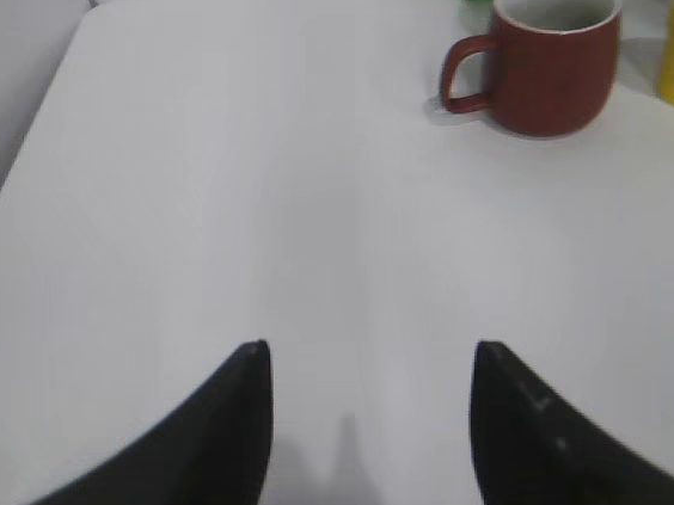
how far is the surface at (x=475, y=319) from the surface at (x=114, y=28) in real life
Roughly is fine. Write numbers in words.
Forty-seven centimetres
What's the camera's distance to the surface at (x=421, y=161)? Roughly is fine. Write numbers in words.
Forty-one centimetres
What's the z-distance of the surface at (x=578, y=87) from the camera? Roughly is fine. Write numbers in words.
Thirty-seven centimetres
